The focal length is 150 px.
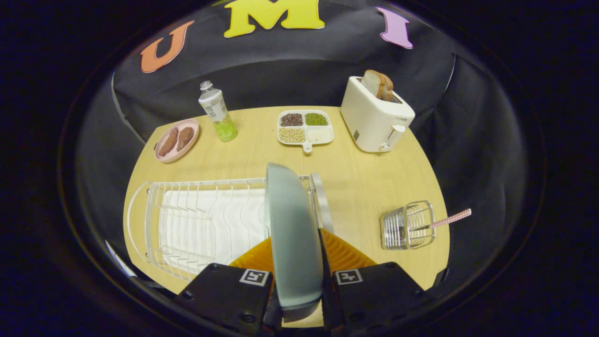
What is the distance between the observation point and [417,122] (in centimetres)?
69.5

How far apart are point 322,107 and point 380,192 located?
0.406m

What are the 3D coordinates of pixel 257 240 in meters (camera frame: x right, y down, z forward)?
(-0.093, 0.154, 0.265)

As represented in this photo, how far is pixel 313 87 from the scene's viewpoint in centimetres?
51.2

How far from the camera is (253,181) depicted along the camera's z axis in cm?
27.8

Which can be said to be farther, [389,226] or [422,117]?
[422,117]

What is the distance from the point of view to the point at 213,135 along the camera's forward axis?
1.413 ft

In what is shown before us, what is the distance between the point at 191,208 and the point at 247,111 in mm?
432

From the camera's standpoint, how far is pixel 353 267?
0.076 m

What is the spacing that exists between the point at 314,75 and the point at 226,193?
1.801 feet

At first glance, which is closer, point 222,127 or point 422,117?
point 222,127

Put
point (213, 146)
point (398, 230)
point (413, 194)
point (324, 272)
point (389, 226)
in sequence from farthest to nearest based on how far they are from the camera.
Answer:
point (213, 146) > point (413, 194) > point (389, 226) > point (398, 230) > point (324, 272)

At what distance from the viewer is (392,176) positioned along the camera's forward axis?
37.3cm

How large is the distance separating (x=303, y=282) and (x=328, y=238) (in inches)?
2.41

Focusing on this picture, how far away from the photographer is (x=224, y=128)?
0.365m

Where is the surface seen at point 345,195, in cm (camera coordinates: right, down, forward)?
(9.6, 6.0, 34.0)

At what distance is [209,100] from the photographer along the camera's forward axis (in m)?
0.260

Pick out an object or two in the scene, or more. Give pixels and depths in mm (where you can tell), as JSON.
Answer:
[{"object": "white wire dish rack", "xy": [206, 220]}, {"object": "pale grey-blue plate", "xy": [292, 234]}, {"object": "pink checked handle", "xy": [450, 219]}, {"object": "wooden table", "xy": [369, 182], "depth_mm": 361}, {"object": "green drink", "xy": [217, 117], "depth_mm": 317}, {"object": "small wire basket", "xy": [408, 225]}]
